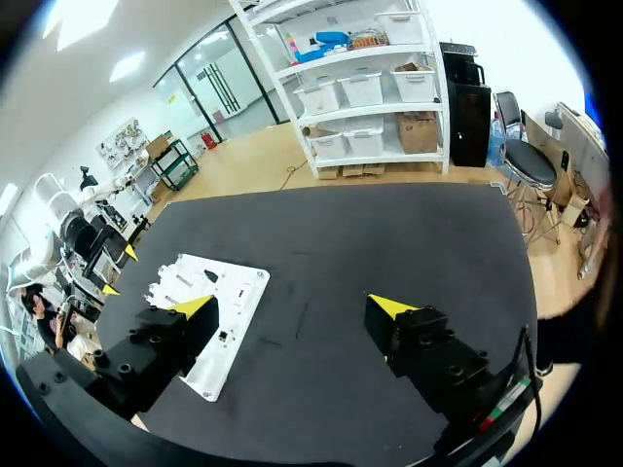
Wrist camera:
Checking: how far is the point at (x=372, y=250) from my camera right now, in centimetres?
31.2 centimetres
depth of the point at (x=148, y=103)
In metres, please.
2.597 metres
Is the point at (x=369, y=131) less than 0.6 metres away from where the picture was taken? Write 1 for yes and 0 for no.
0
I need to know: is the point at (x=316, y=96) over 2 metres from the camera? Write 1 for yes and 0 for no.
0
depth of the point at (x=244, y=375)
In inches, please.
9.4 inches
